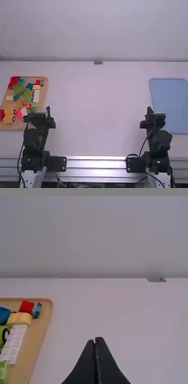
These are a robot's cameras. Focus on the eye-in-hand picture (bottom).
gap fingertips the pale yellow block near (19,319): 30.6 centimetres
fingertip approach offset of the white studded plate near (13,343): 15.6 centimetres
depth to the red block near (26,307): 37.4 centimetres
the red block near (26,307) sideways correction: left: 16.9 centimetres
